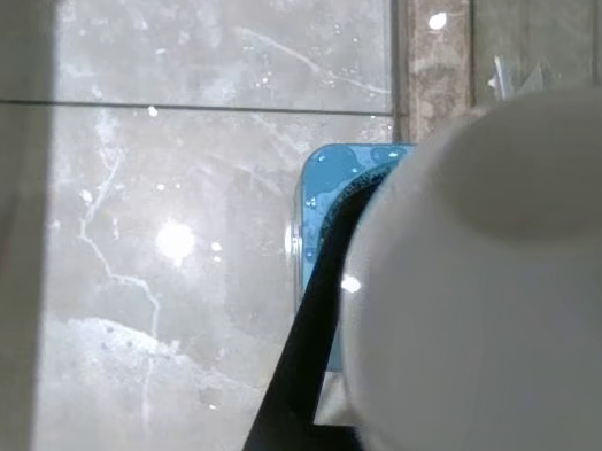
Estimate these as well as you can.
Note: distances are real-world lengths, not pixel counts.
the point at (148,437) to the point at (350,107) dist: 0.255 meters
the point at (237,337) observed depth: 0.494 meters
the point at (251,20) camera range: 0.498 meters
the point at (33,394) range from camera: 0.489 meters
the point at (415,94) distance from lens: 0.459 meters
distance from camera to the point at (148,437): 0.492 meters
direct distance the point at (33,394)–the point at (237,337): 0.133 meters
